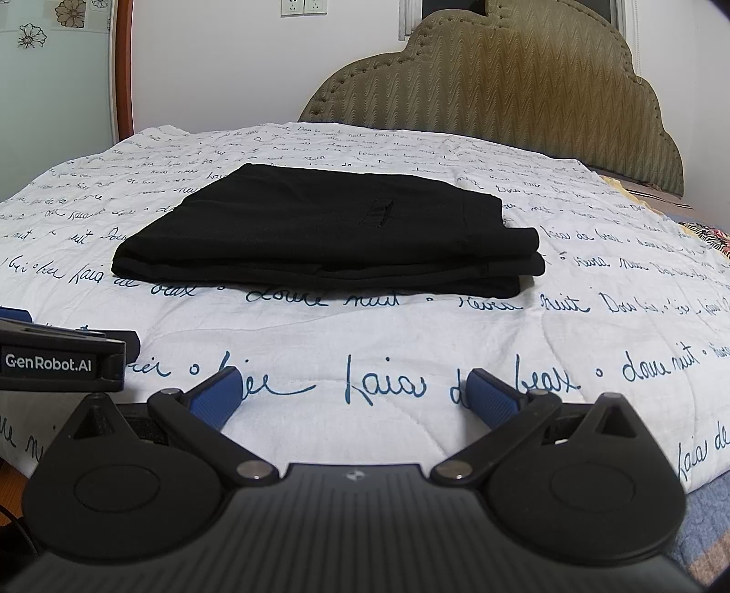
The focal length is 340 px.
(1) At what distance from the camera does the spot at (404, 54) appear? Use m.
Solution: 1.03 m.
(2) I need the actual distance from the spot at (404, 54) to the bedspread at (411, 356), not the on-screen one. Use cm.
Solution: 126 cm.
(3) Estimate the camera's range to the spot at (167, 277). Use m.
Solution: 0.20 m.
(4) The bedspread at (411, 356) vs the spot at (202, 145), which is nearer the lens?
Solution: The bedspread at (411, 356).
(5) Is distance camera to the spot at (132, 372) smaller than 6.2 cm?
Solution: No.
